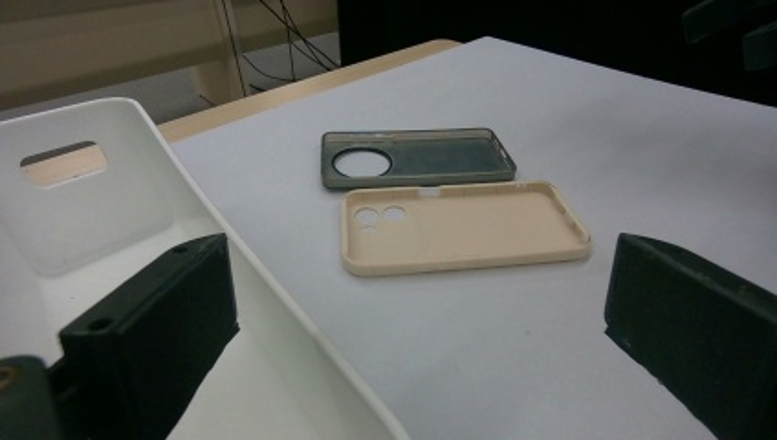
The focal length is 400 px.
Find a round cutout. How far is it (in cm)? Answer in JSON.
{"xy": [358, 162], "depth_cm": 36.3}
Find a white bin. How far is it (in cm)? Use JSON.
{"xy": [87, 226], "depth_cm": 25.9}
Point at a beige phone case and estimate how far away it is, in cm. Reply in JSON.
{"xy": [457, 226], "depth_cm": 29.3}
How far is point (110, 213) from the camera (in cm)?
26.5
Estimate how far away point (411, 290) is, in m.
0.247
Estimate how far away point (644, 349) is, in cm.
8.3
